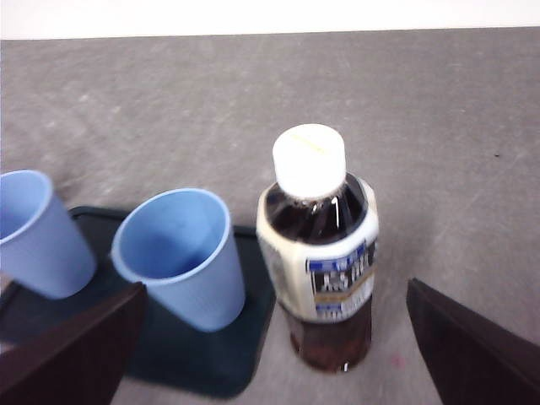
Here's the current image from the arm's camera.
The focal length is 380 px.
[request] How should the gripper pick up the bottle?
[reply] Close gently around the sides of its body and keep it upright as it lifts.
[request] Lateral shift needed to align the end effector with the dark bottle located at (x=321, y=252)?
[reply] right 1.9 cm
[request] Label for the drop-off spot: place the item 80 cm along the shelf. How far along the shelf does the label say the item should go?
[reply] The label says 80 cm along the shelf.
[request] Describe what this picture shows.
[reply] Two blue cups on a dark tray sit beside a dark bottle with a white cap and a pale label, with dark gripper fingers at the lower edges.
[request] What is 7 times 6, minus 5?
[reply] The result is 37.
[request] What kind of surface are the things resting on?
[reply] They are on a plain grey-brown tabletop.
